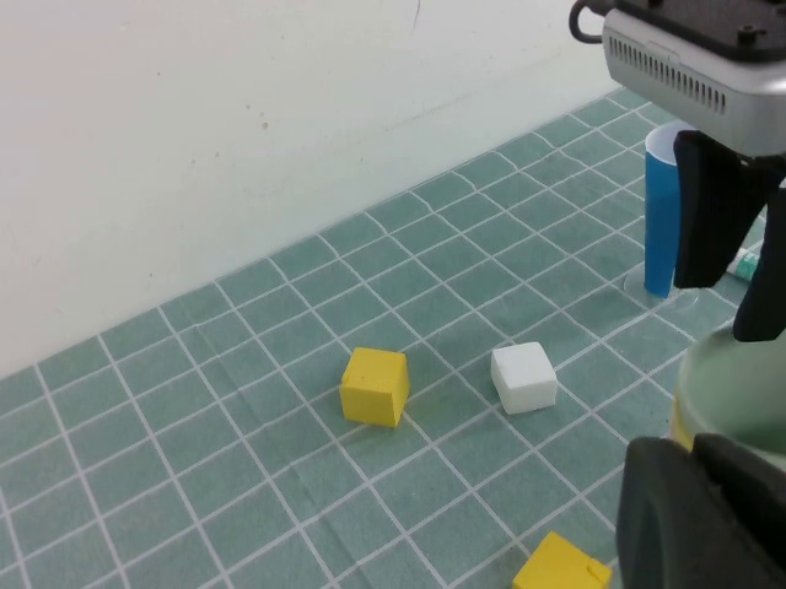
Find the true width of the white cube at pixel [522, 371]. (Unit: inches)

It's about 1.5 inches across.

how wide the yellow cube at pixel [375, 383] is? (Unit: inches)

roughly 1.8 inches

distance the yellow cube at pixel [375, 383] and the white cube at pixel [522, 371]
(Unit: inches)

Somewhere around 3.7 inches.

